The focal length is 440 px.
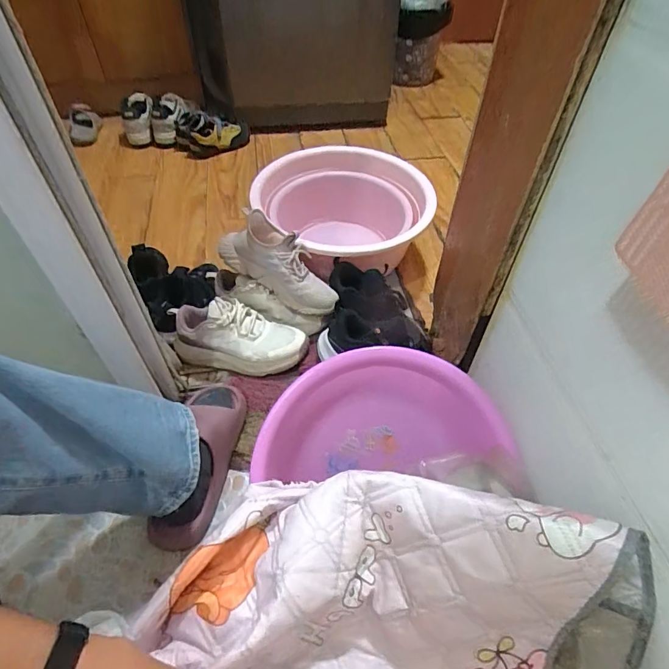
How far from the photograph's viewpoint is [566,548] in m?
0.380

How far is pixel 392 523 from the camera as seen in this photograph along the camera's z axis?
0.463 meters

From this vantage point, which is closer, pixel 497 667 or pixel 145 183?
pixel 497 667

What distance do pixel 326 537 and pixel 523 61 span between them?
1.729ft

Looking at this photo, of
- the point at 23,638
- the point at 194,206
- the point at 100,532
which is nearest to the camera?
the point at 23,638

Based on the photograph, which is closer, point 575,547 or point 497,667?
point 575,547

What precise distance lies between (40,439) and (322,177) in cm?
82.4

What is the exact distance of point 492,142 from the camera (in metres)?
0.531

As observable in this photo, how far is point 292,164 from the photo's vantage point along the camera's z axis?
3.363ft

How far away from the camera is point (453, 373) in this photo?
23.42 inches

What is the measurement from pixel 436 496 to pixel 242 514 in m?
0.220

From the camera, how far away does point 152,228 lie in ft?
3.943

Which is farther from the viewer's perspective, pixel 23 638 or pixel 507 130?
pixel 507 130

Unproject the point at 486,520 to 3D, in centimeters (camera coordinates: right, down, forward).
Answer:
(14.2, 17.3, 41.2)

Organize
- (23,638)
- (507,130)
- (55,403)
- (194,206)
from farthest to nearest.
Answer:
(194,206), (507,130), (55,403), (23,638)

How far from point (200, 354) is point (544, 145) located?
625 mm

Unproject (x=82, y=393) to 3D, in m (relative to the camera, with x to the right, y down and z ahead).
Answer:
(-0.263, 0.062, 0.461)

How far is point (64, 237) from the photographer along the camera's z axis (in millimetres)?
489

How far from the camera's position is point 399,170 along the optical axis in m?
1.021

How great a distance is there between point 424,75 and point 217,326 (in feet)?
4.658

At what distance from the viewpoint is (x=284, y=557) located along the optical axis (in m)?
0.461

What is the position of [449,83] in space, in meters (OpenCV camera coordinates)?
(0.416, -0.904, 1.593)

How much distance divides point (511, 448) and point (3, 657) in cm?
52.2
